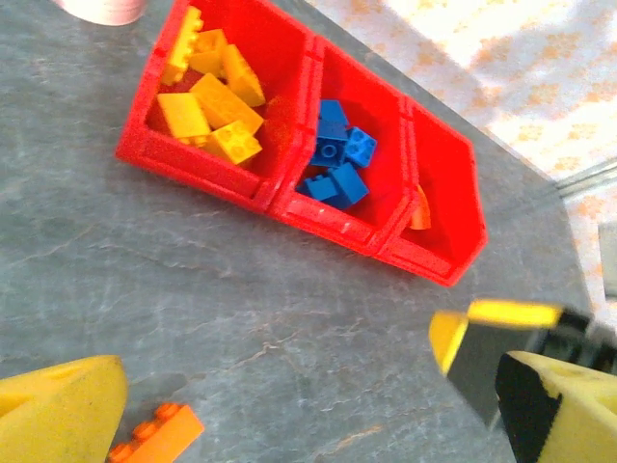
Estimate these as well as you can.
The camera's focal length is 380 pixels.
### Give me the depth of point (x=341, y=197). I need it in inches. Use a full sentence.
In this image, the depth of point (x=341, y=197) is roughly 14.7 in.

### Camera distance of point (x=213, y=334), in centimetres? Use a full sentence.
Relative to the camera, point (x=213, y=334) sits at a depth of 28.6 cm.

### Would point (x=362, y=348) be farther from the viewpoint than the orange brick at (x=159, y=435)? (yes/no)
Yes.

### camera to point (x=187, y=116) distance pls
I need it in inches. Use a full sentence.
From the lens, point (x=187, y=116) is about 11.7 in away.

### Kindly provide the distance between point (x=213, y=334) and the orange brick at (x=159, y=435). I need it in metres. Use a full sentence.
As the crow flies, point (x=213, y=334) to the orange brick at (x=159, y=435) is 0.081 m.

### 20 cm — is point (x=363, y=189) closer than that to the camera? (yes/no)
No.

